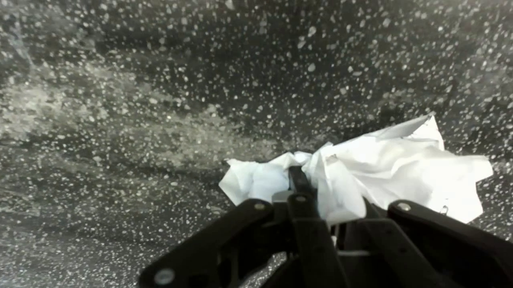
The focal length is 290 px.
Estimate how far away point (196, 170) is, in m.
0.181
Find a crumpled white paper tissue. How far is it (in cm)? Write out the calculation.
Pixel: (409, 172)
Edge pixels: (226, 172), (492, 167)
Apparent size = sqrt((492 - 226)^2 + (172 - 167)^2) = 266 px
Real size: about 14.2 cm
Distance from the camera = focal length * real size / apparent size = 290 * 14.2 / 266 = 15.5 cm
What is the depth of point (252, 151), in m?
0.171
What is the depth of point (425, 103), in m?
0.151
